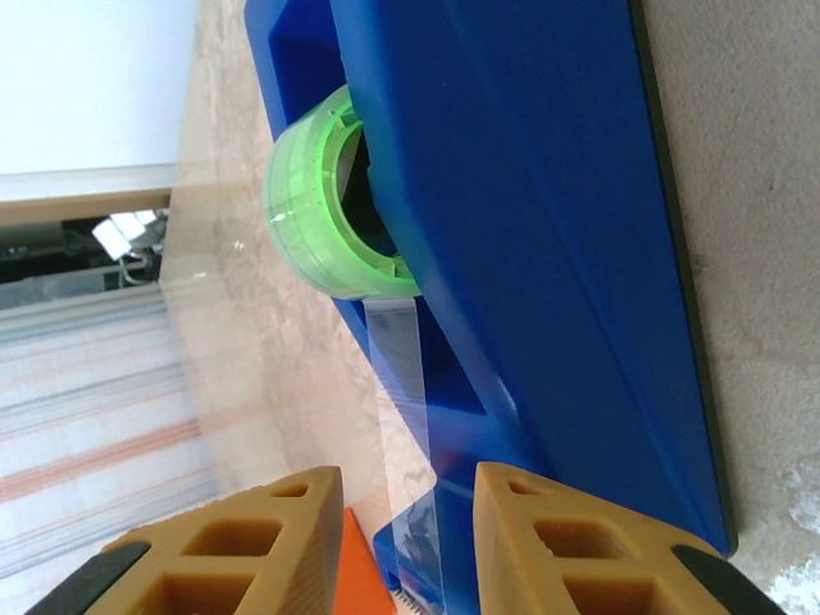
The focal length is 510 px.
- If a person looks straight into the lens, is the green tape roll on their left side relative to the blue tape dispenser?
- no
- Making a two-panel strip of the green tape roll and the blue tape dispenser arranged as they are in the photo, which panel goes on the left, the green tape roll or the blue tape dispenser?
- the green tape roll
